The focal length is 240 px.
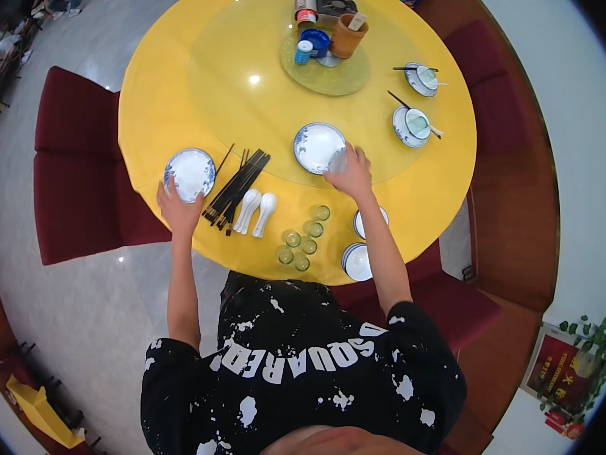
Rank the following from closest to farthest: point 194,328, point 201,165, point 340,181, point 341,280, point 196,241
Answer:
point 194,328
point 340,181
point 201,165
point 196,241
point 341,280

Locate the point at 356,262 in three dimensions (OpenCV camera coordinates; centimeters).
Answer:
(15.8, 10.2, 67.9)

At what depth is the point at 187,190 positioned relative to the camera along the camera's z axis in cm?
60.0

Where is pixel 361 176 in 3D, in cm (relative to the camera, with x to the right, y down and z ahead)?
(13.9, -11.9, 53.1)

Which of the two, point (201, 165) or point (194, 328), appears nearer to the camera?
point (194, 328)

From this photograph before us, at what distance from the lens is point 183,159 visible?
587 millimetres

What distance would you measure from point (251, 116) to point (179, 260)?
484 mm

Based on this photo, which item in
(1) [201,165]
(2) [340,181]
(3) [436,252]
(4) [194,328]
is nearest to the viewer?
(4) [194,328]

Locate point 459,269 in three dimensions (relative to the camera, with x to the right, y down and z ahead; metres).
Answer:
(1.319, 0.355, 1.627)

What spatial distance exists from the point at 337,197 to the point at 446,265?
1.412m

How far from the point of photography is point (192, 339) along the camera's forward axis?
0.398 metres

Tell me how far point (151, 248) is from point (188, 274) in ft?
3.849

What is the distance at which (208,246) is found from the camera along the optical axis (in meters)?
0.667

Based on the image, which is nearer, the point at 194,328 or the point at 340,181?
the point at 194,328

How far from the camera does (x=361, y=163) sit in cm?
55.2

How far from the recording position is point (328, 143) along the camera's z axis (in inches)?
26.22

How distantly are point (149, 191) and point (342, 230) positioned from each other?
0.636m

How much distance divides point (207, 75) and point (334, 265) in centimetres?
77.6

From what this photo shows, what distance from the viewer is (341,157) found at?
613 millimetres

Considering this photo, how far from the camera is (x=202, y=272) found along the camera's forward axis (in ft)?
4.412

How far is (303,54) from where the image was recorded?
1.927ft

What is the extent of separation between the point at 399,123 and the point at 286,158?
407mm
